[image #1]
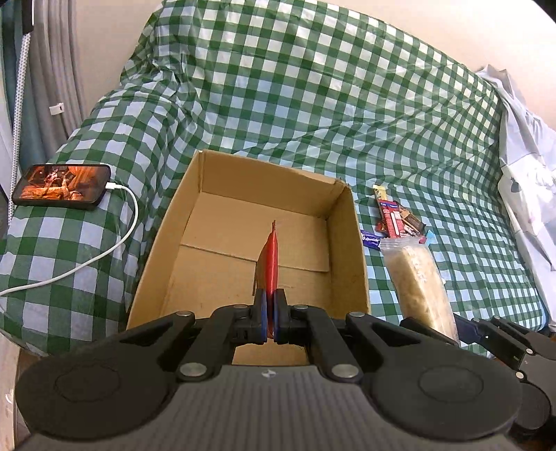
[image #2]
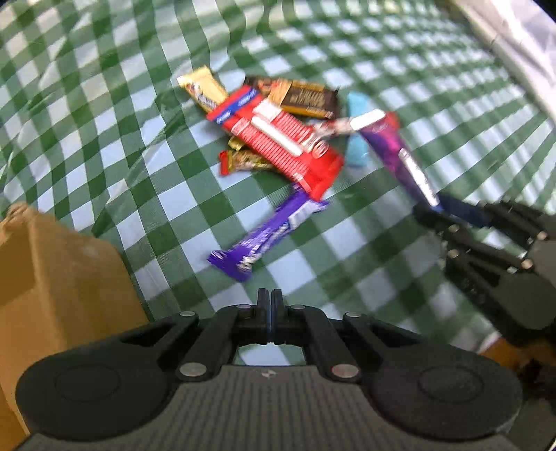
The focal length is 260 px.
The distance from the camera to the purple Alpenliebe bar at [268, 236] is 0.216 meters.
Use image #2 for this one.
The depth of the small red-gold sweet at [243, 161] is 0.244 meters.
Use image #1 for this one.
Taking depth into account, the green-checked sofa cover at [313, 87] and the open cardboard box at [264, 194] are 0.352 meters apart.
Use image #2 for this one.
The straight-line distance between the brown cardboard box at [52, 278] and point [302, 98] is 0.283 meters.
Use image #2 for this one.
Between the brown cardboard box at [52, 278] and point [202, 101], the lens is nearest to the brown cardboard box at [52, 278].
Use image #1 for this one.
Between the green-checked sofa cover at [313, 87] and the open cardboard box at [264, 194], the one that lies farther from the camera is the green-checked sofa cover.
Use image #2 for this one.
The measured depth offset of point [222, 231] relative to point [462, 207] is 0.064 meters.
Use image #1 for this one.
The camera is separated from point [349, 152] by 0.658 meters.
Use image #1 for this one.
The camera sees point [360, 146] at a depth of 0.655 meters.
